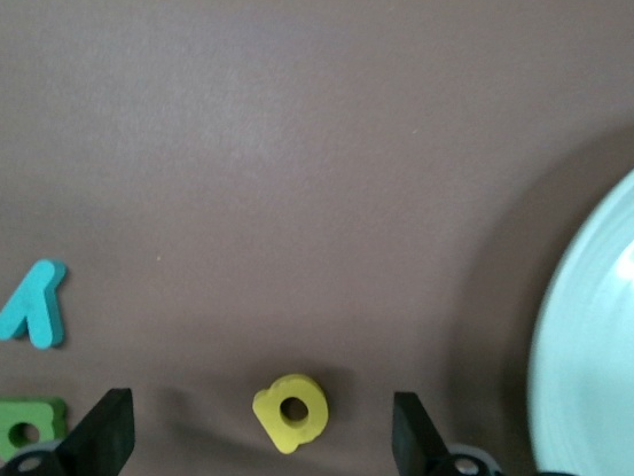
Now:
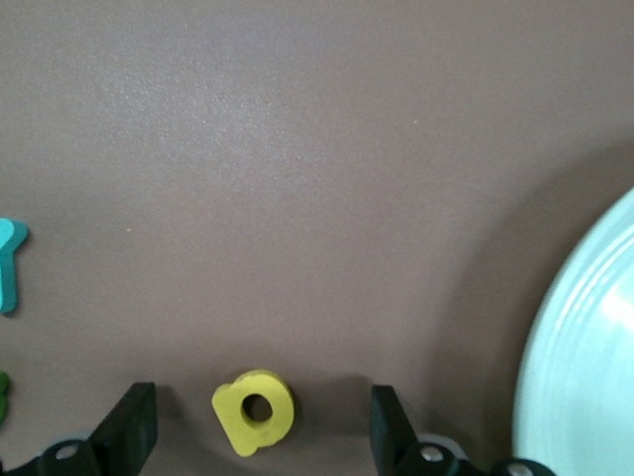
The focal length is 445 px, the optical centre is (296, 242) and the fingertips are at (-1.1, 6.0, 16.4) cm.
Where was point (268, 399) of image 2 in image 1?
[303, 400]
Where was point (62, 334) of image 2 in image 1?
[109, 359]
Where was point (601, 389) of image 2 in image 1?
[606, 362]
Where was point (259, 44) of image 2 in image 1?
[262, 52]
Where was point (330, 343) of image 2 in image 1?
[355, 344]
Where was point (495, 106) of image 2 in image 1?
[489, 108]
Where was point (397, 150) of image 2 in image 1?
[400, 159]
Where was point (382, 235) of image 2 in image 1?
[393, 240]
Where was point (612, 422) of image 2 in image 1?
[618, 391]
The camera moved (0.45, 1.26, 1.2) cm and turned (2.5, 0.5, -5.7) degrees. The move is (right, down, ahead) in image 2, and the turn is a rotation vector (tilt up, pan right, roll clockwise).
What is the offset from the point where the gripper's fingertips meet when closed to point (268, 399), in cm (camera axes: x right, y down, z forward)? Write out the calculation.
Match in image 1: (303, 400)
Lens distortion: small
With the camera's turn undone = (303, 400) rotated by (-2.5, -0.5, 5.7) degrees = (282, 422)
Parallax in y = 422 - 399 = 23 px
Pixels from centre = 422 - 242 = 180 px
Depth = (focal length * move down - pixels from centre * move ahead) / parallax = (445 * 1.26 - 180 * 1.2) / 23 = (560.7 - 216) / 23 = 344.7 / 23 = 15.0 cm
Right of the camera = (x - centre x) * depth / focal length = (268 - 296) * 15.0 / 445 = -0.9 cm
Down from the camera = (y - centre y) * depth / focal length = (399 - 242) * 15.0 / 445 = 5.3 cm
From the fingertips = (right, down, depth) - fingertips = (-0.9, 5.3, 15.0) - (-1.1, 6.0, 16.4) = (0.2, -0.7, -1.4) cm
Between the fingers? yes
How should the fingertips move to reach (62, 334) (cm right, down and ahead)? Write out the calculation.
Match in image 1: (109, 359)
Lens distortion: small
With the camera's turn undone = (109, 359) rotated by (-2.5, -0.5, 5.7) degrees = (90, 361)
Parallax in x = 90 - 62 = 28 px
Pixels from centre = 90 - 296 = -206 px
Depth = (focal length * move right - pixels from centre * move ahead) / parallax = (445 * 0.45 - (-206) * 1.2) / 28 = (200.25 - (-247.2)) / 28 = 447.45 / 28 = 16.0 cm
Right of the camera = (x - centre x) * depth / focal length = (62 - 296) * 16.0 / 445 = -8.4 cm
Down from the camera = (y - centre y) * depth / focal length = (334 - 242) * 16.0 / 445 = 3.3 cm
From the fingertips = (right, down, depth) - fingertips = (-8.4, 3.3, 16.0) - (-1.1, 6.0, 16.4) = (-7.3, -2.7, -0.4) cm
Between the fingers? no
